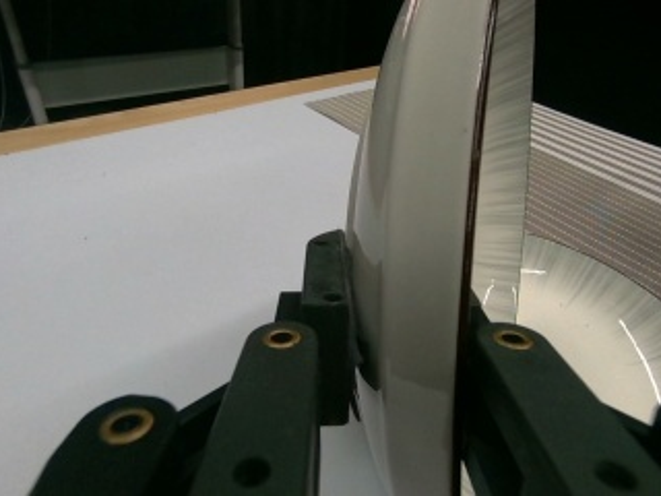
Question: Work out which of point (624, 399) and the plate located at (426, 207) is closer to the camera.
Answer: the plate located at (426, 207)

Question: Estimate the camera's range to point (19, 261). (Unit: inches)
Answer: 11 in from the camera.

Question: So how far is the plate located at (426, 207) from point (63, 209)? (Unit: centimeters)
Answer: My estimate is 33 cm.

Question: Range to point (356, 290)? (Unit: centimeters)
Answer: I'd estimate 9 cm.

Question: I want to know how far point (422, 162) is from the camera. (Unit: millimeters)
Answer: Around 68 mm.

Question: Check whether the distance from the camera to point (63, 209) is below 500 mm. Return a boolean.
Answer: True

